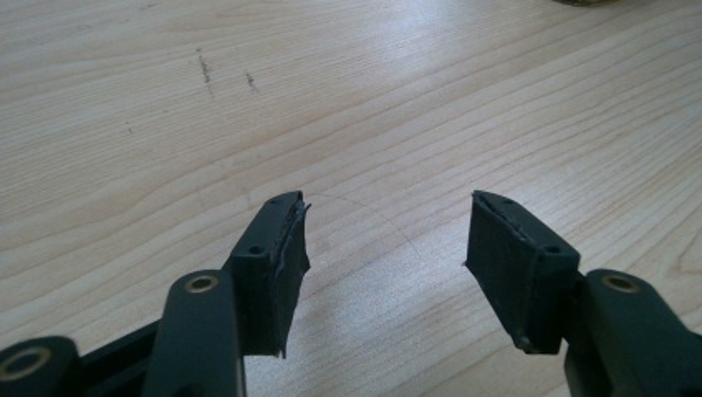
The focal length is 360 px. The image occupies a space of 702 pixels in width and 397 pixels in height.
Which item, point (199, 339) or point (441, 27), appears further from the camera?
point (441, 27)

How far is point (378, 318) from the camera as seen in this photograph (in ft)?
0.424

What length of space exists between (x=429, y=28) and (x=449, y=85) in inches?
1.78

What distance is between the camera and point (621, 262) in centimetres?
13.6

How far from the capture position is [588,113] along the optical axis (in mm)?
172

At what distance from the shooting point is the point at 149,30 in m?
0.211

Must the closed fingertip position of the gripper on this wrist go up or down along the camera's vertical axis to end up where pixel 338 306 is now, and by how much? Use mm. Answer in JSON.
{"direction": "down", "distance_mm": 32}

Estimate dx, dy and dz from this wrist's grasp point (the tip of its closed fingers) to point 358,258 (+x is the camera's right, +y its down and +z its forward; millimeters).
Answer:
(-7, 16, 27)

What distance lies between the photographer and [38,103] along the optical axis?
0.609ft

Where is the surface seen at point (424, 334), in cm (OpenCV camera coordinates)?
(2.6, 4.8, 12.6)

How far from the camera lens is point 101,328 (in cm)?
13.0

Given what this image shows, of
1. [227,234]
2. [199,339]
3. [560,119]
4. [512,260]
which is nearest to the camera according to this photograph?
[199,339]

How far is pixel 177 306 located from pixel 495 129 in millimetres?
153

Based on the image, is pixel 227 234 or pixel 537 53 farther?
pixel 537 53

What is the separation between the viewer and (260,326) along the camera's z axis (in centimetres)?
7.4

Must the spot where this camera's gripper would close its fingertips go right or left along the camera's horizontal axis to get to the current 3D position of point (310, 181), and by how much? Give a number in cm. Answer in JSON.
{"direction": "left", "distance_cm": 2.8}

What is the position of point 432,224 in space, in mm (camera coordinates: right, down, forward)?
(33, 10, 146)

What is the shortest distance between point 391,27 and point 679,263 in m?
0.175

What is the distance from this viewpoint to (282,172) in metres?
0.161

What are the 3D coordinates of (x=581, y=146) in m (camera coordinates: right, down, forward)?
(0.105, -0.024, 0.163)

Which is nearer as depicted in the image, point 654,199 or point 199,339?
point 199,339

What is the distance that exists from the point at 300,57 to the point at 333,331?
144 millimetres

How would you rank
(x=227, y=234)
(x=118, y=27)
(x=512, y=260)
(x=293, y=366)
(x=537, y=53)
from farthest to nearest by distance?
(x=118, y=27) → (x=537, y=53) → (x=227, y=234) → (x=293, y=366) → (x=512, y=260)

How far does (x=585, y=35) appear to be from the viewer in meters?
0.199

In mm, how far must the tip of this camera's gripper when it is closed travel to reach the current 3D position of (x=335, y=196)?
45

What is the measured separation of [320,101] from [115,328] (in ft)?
0.425

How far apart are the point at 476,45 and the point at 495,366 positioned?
0.532 feet
